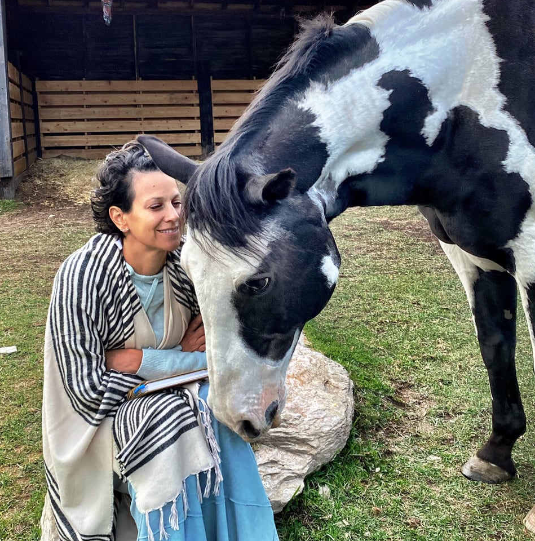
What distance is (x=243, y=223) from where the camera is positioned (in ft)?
4.33

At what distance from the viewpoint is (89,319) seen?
63.6 inches

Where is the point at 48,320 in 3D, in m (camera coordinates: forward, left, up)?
(1.65, 0.69, -0.16)

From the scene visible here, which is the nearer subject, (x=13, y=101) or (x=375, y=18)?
(x=375, y=18)

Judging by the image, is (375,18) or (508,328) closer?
(375,18)

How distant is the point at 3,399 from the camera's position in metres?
2.93

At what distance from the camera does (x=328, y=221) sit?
1.60m

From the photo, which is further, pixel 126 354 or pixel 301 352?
pixel 301 352

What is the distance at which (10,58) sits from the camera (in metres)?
8.98

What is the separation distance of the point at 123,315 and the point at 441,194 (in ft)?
3.69

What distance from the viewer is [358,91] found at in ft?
5.23

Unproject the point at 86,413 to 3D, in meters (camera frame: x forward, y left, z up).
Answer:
(1.62, 0.56, -0.45)

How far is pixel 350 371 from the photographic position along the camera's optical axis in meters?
3.15

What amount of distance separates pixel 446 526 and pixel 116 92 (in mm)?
9895

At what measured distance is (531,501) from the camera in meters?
2.16

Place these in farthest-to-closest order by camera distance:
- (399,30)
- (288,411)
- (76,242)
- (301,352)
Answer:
1. (76,242)
2. (301,352)
3. (288,411)
4. (399,30)

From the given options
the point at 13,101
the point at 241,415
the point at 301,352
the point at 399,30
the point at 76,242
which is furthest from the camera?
the point at 13,101

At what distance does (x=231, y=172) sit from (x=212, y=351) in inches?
18.7

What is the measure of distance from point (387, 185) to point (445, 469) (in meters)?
1.41

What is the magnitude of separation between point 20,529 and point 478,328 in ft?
6.77

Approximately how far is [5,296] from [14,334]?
0.81m

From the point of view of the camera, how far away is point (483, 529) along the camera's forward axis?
2.02 m

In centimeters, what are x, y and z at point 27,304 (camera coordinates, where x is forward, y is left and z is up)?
(423, 195, -28)
